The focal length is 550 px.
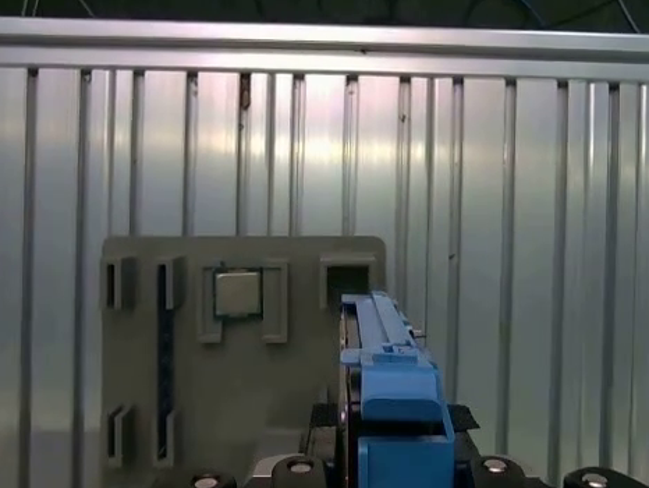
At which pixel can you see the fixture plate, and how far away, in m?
(244,356), 0.411 m

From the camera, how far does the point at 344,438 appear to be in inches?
5.37

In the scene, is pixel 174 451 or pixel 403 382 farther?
pixel 174 451

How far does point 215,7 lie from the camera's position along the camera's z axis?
1226mm

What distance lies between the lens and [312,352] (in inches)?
16.09

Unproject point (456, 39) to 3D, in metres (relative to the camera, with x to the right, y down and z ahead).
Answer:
(0.098, -0.152, 0.400)

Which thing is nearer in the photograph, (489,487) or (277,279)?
(489,487)

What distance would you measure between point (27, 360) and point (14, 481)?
0.090 metres

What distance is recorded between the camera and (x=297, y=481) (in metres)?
0.107

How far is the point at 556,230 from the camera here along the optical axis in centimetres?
41.0

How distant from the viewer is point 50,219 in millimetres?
420

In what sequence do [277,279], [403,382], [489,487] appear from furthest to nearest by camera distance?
[277,279], [403,382], [489,487]

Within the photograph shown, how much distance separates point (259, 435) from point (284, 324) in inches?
3.39

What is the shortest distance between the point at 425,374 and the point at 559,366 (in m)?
0.326

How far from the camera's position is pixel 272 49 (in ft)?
1.358

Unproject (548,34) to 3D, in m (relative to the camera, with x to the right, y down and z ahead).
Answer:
(0.168, -0.157, 0.398)

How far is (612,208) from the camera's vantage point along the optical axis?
1.339 ft

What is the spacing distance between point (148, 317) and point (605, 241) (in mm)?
344
